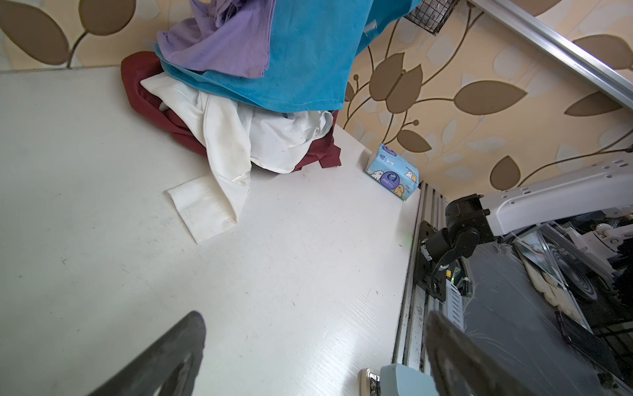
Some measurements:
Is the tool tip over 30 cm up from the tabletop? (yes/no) no
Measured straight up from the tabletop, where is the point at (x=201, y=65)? about 13.3 cm
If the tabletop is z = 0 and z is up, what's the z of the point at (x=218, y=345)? about 0.0 cm
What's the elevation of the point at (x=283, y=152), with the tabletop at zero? about 5.0 cm
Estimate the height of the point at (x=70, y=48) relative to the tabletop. about 1.8 cm
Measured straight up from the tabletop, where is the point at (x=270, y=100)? about 13.3 cm
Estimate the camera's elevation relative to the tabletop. about 30.2 cm
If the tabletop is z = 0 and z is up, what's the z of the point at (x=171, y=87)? about 8.7 cm
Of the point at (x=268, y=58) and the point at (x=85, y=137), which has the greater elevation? the point at (x=268, y=58)
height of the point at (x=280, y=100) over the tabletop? about 13.8 cm
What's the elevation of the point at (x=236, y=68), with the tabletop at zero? about 15.2 cm
